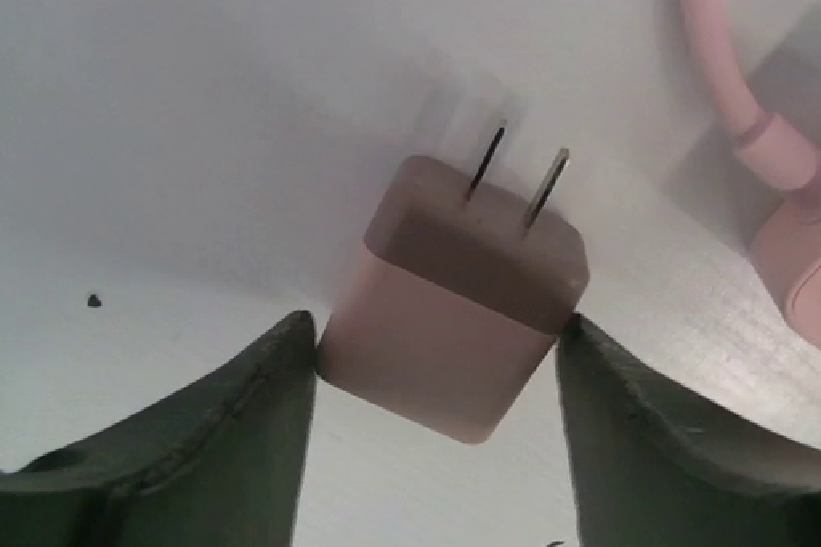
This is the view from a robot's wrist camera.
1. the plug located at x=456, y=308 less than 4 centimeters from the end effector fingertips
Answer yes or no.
Yes.
